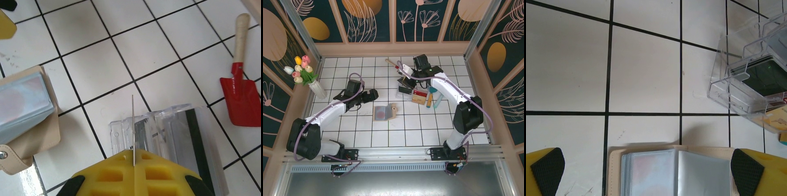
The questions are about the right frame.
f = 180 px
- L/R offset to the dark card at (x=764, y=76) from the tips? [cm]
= right: 16.3
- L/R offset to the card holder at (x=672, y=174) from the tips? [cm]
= right: 3.1
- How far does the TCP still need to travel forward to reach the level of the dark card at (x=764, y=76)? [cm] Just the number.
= 15.6
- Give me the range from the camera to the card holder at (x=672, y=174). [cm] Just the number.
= 20.5
